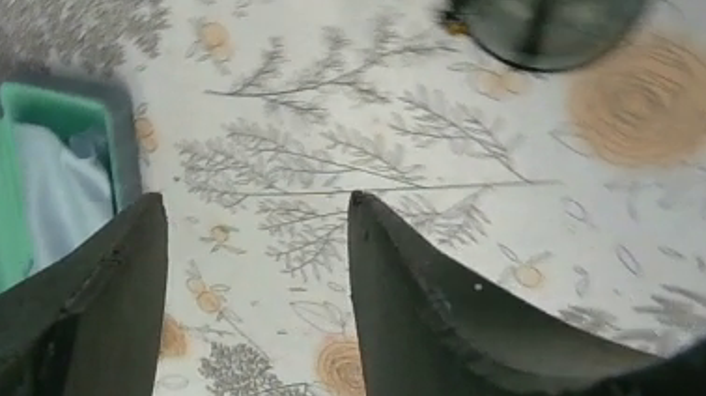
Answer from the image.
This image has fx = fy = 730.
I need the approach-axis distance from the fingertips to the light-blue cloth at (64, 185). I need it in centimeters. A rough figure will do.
About 11cm.
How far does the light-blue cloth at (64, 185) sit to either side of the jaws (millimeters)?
87mm to the left.
